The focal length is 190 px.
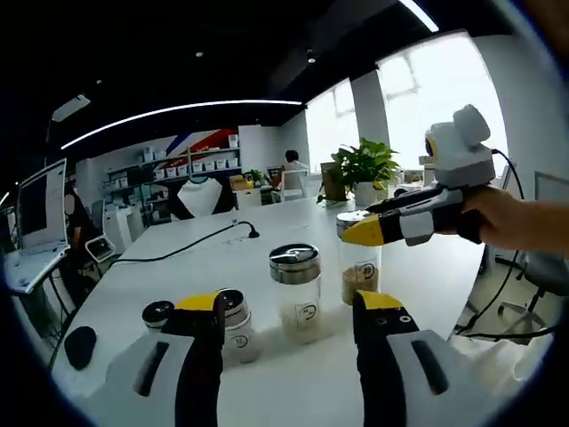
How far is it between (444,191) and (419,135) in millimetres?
2488

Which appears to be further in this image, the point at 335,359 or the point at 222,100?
the point at 222,100

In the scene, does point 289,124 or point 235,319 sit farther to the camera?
point 289,124

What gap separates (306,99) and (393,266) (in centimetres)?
435.0

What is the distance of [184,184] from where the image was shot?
3.661 feet

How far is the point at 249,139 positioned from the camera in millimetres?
4922

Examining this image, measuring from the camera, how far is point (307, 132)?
164.81 inches

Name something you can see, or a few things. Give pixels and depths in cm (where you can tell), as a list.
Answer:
- steel-lidded glass jar (295,289)
- shorter lidded jar (232,325): 15.2 cm

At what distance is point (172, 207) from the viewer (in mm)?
1033

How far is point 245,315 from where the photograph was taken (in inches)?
6.48

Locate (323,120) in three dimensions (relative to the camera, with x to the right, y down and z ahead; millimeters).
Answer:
(688, -1920, 3580)

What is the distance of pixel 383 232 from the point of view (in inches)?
6.21

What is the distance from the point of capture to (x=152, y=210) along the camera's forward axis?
3.878 meters

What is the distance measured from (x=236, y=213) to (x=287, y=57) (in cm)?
259.1

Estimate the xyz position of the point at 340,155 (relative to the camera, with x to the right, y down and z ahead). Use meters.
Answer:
(0.272, -0.310, 0.973)

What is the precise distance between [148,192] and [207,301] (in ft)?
13.463

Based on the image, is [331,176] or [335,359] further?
[331,176]

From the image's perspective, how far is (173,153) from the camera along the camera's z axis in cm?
425.4
